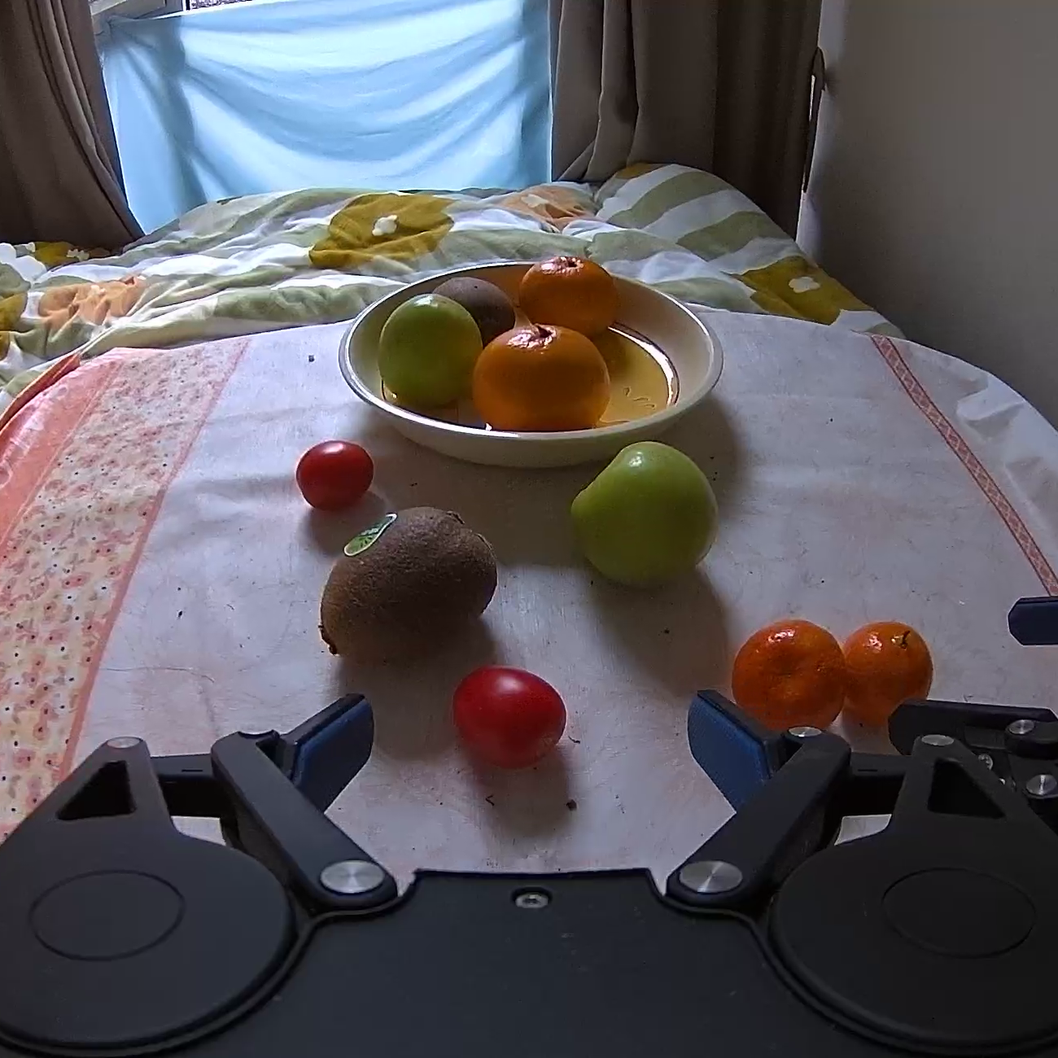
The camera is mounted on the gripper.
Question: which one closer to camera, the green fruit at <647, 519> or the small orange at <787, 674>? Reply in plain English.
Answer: The small orange, by the look of it.

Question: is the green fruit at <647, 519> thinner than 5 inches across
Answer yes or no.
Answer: Yes

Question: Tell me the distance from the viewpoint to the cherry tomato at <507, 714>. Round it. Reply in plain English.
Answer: Depth: 7 inches.

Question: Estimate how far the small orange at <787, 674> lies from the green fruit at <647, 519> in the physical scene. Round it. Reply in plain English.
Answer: Best guess: 3 inches.

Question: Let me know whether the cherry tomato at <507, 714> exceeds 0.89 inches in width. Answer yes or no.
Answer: Yes

